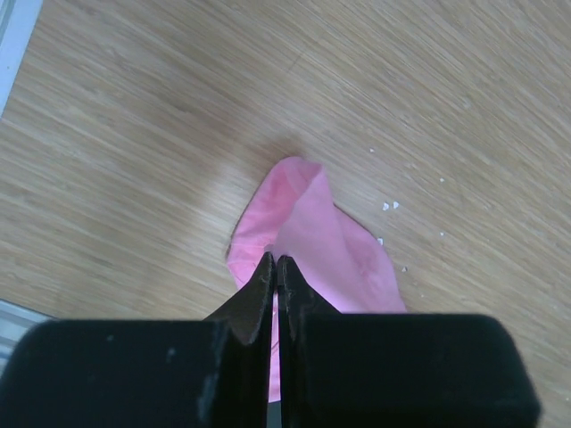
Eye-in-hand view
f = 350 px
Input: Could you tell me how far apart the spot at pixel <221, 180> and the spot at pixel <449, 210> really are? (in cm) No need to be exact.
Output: 23
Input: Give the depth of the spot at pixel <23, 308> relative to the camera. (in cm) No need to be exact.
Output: 33
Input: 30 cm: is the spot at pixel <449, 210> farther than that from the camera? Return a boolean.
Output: true
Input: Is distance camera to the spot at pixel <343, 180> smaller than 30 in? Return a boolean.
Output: true
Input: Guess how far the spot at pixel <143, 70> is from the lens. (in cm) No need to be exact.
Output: 28
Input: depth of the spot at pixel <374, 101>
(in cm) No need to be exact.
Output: 31
